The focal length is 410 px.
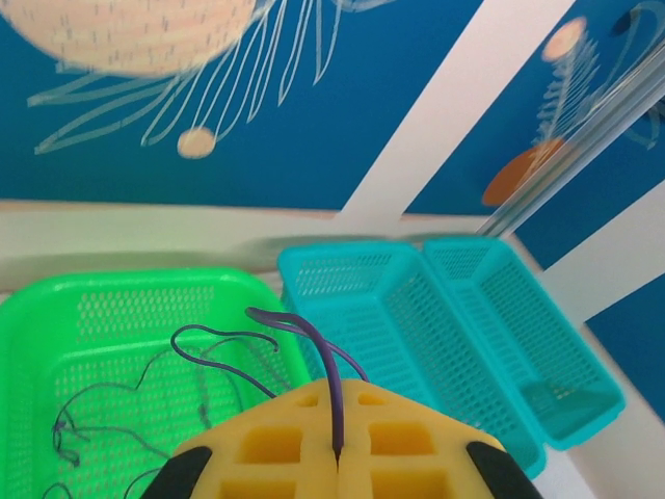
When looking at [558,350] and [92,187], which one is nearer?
[92,187]

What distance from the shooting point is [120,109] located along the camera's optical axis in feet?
1.11

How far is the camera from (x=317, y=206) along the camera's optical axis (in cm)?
55.0

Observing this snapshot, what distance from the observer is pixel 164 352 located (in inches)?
18.19

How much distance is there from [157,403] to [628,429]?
0.72m

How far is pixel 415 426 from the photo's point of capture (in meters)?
0.07

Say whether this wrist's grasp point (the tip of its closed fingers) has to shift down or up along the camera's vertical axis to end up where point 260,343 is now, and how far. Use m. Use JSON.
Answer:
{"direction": "down", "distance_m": 0.073}

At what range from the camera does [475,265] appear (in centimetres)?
82.0

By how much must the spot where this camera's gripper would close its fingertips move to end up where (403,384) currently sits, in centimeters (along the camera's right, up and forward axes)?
(10.1, -16.2, 50.2)

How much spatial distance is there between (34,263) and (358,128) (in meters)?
0.38

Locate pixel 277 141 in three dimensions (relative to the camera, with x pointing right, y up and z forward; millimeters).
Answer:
(-58, 113, 433)

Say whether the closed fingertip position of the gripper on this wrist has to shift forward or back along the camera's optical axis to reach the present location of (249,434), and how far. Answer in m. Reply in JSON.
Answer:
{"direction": "back", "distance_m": 0.024}

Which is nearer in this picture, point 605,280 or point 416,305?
point 416,305

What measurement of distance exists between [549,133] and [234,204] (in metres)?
0.51

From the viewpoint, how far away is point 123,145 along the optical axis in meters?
0.36

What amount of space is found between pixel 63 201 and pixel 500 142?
56.4 centimetres

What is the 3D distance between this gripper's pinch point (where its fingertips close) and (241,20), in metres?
0.32

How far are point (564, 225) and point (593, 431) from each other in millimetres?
349

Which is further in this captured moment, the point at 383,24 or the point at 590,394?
the point at 590,394

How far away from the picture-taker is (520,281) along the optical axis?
78.6 centimetres

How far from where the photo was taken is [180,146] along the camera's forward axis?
38.9 cm

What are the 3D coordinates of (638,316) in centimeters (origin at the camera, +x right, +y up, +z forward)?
(49.0, -10.9, 64.9)

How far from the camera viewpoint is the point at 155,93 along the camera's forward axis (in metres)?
0.34

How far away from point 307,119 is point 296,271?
0.671 feet

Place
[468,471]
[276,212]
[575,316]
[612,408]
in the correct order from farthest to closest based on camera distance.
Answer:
[575,316] → [612,408] → [276,212] → [468,471]

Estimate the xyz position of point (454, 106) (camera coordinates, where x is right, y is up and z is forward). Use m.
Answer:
(0.150, 0.175, 0.502)

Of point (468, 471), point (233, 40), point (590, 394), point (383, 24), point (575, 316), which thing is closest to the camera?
point (468, 471)
